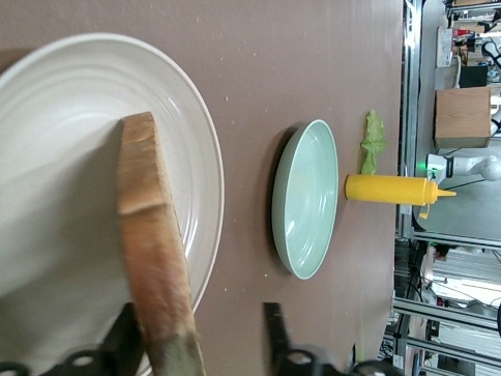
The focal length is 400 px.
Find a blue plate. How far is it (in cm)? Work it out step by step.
Location: (305, 177)
Endpoints: (298, 276), (311, 122)
Size in pixels = sqrt((311 - 298)^2 + (276 - 122)^2) = 155 px
Physical size: about 18.9 cm
Distance = focal length * physical size / size in pixels = 400 * 18.9 / 155 = 48.8 cm
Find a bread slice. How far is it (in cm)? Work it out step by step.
Location: (154, 254)
Endpoints: (127, 271), (185, 260)
Size in pixels = sqrt((185 - 127)^2 + (271 - 260)^2) = 59 px
Physical size: about 1.9 cm
Distance = focal length * physical size / size in pixels = 400 * 1.9 / 59 = 12.9 cm
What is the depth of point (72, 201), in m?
0.20
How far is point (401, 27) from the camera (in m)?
1.21
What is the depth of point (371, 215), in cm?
99.6
